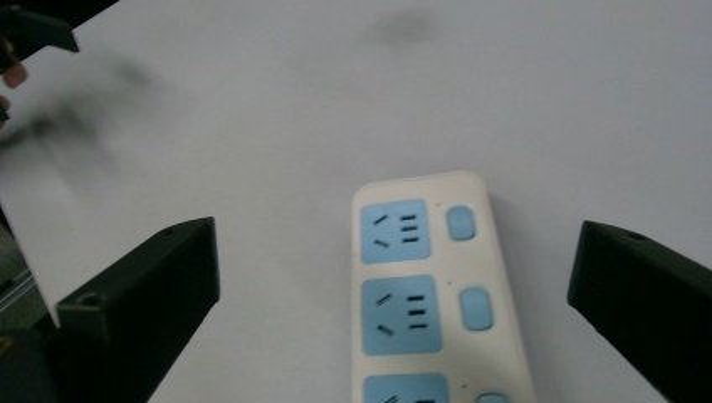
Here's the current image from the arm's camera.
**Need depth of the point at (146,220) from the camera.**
271mm

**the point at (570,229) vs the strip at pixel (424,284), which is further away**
The point at (570,229)

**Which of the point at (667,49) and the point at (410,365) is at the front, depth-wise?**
The point at (410,365)

